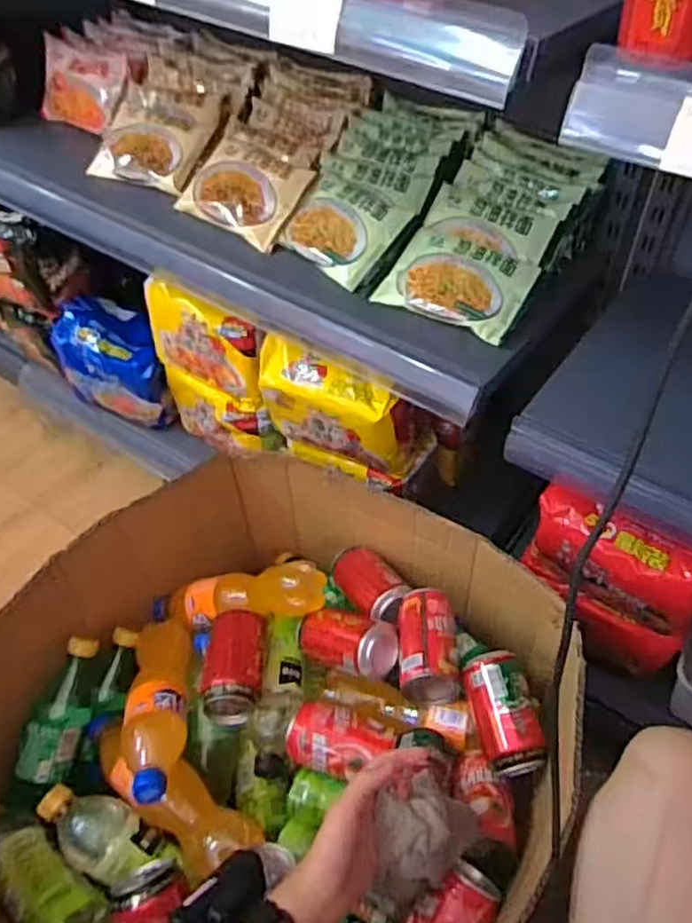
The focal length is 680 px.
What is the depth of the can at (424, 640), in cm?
76.2
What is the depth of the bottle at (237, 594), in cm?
82.2
